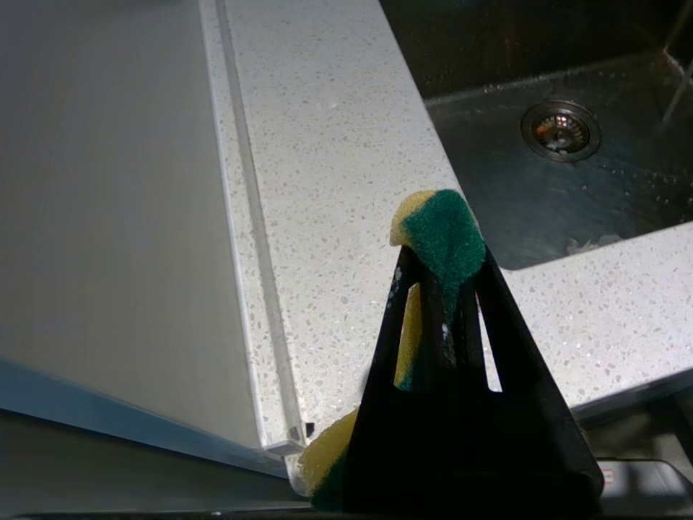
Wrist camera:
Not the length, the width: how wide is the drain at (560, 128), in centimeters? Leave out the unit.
12.0
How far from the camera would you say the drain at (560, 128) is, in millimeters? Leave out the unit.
712
